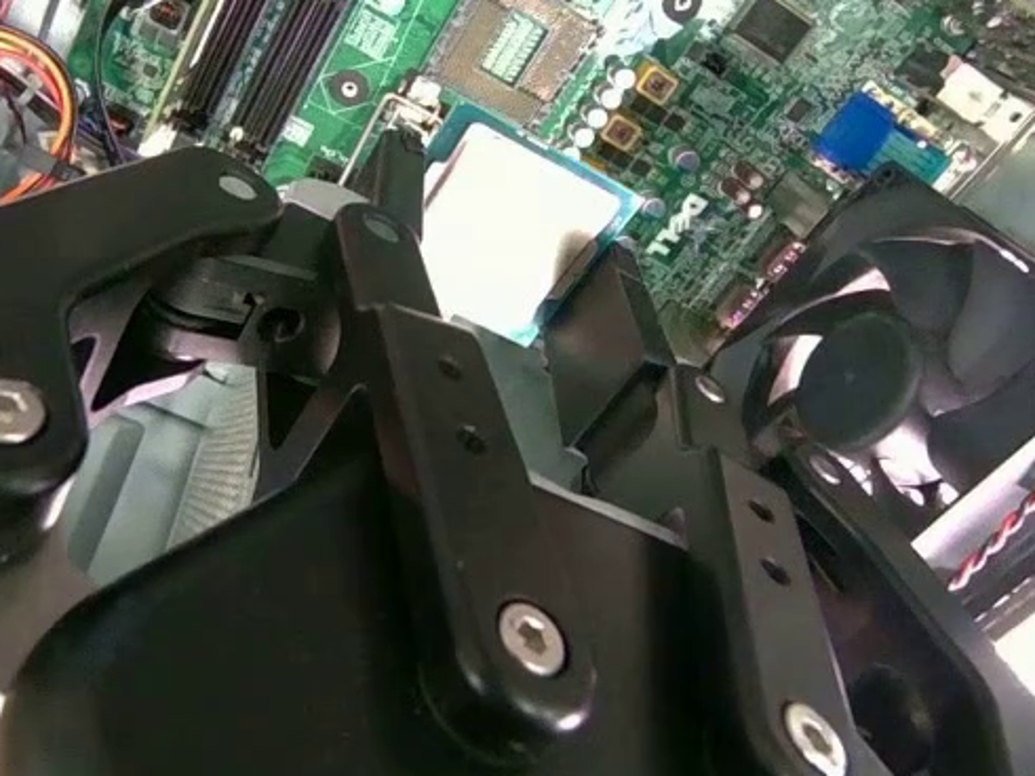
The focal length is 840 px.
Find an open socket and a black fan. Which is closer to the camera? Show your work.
Open socket: pixel (513, 22), depth ≈ 25.4 cm
Black fan: pixel (858, 367), depth ≈ 20.5 cm
Comparison: 20.5 < 25.4
Closer: black fan
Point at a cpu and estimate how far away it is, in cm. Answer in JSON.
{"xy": [521, 218], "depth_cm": 14.7}
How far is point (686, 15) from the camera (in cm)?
25.5
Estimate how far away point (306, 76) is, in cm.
25.9
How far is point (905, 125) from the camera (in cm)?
26.7
